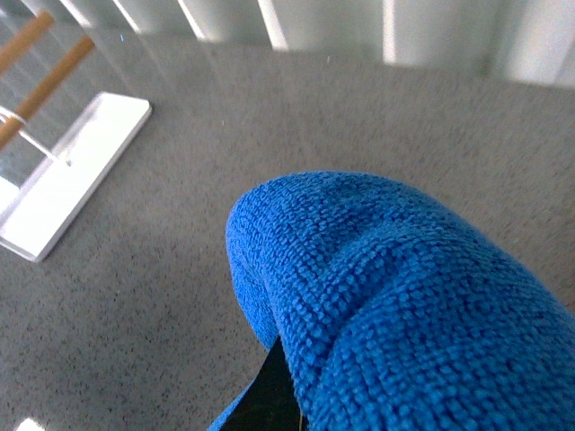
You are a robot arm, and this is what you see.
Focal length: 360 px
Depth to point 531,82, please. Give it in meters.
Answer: 0.362
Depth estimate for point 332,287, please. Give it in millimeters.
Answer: 66
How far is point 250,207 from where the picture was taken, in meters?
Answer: 0.099
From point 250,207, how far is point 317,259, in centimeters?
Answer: 3.4
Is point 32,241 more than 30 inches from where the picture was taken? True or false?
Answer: false
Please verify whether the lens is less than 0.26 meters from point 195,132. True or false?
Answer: false
